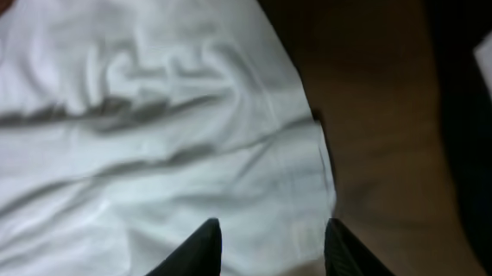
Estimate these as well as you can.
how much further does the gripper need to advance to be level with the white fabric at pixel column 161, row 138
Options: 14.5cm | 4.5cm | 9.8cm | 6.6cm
9.8cm
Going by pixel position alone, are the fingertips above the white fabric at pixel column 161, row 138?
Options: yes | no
no
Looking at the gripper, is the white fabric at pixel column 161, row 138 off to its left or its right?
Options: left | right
left
